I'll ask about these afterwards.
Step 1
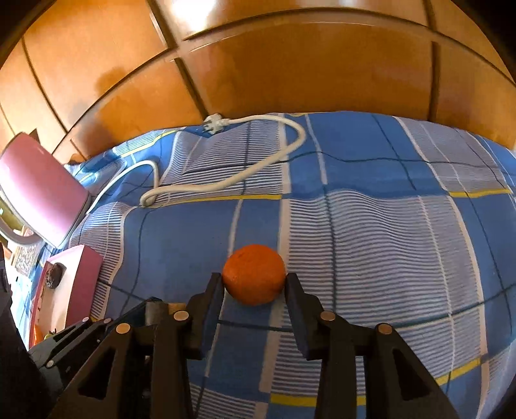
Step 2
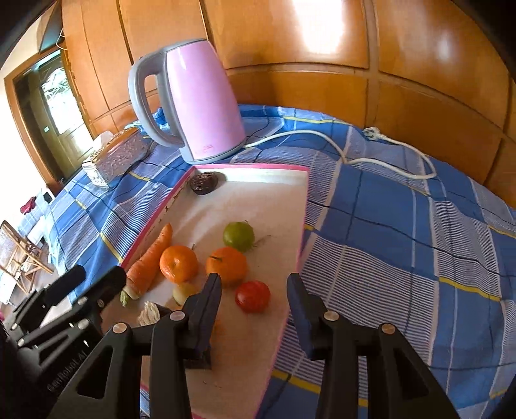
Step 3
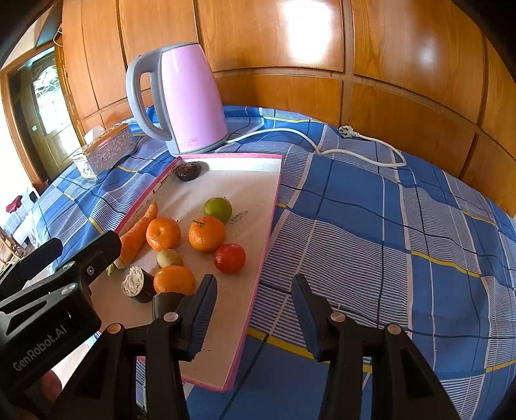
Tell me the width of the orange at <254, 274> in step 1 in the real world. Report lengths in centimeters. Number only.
3.9

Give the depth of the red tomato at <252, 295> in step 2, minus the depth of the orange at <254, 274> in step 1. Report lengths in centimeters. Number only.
5.1

